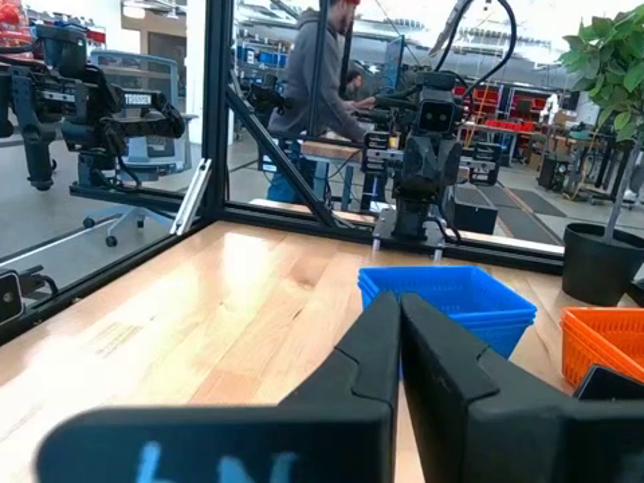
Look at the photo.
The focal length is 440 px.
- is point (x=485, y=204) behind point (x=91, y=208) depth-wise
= nope
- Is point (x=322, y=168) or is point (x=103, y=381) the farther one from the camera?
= point (x=322, y=168)
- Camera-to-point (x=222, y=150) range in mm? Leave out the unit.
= 776
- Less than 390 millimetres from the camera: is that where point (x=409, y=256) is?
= nope
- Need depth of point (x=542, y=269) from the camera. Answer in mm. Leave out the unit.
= 724
